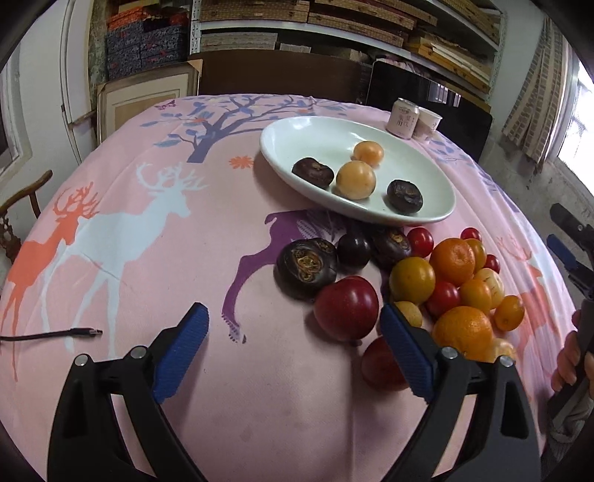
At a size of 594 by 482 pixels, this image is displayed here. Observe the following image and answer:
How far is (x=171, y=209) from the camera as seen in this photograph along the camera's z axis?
195mm

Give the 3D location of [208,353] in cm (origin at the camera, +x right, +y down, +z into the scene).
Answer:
(-5.1, 6.5, 11.9)

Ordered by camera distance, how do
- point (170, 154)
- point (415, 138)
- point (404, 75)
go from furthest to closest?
point (404, 75) > point (415, 138) > point (170, 154)

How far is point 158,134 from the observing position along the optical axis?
308 mm

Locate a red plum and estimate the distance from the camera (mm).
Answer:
(346, 309), 118 mm

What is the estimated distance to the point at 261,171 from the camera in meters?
0.26

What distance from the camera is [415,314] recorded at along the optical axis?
0.13m

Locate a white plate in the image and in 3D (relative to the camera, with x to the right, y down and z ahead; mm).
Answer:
(312, 128), at (29, -180, 322)

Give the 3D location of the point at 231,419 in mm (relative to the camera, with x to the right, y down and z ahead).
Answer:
(-34, 96, 95)

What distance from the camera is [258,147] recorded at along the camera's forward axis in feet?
0.97

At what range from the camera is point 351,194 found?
21.1 centimetres

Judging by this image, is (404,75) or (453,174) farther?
(404,75)

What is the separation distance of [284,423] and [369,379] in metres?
0.05

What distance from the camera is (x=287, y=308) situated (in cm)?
14.9

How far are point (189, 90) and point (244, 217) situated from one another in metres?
1.09

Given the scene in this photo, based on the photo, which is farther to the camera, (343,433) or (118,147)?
(118,147)

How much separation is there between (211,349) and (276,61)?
1.22 metres

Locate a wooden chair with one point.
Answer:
(34, 184)

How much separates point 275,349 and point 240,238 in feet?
0.31

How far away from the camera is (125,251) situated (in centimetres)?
15.2
